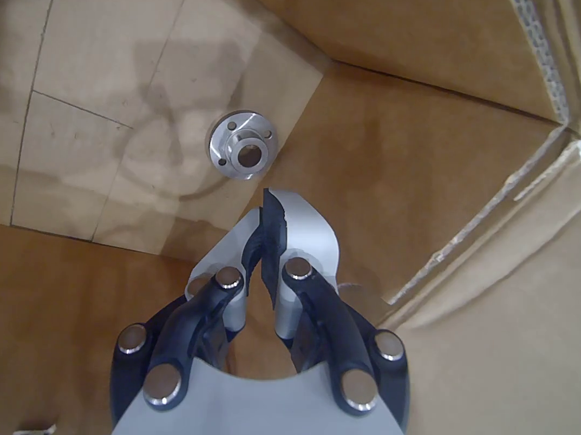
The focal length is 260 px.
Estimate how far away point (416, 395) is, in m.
0.101
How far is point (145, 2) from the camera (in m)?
0.145
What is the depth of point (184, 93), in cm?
17.9
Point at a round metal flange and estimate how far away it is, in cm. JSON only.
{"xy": [243, 142], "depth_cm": 19.0}
